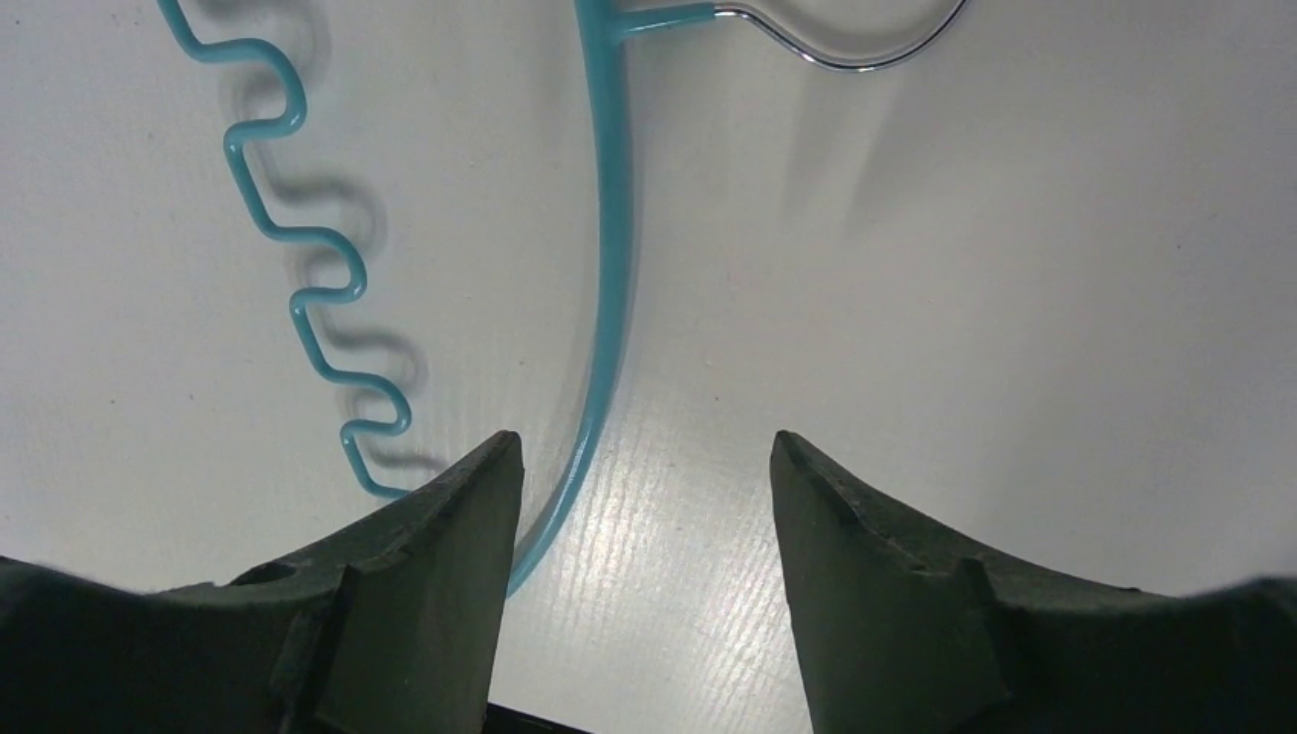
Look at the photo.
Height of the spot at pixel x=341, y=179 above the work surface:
0.0 cm.
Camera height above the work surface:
16.6 cm.
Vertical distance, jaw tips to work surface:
4.8 cm.
